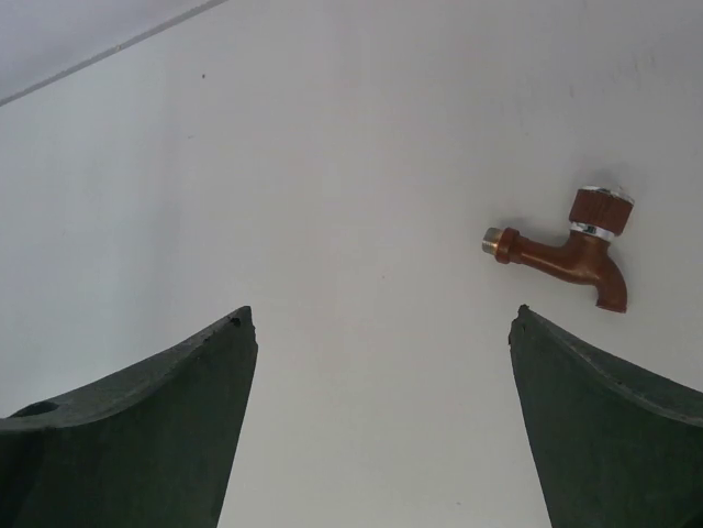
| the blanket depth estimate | not in frame |
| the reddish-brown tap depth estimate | 31.5 cm |
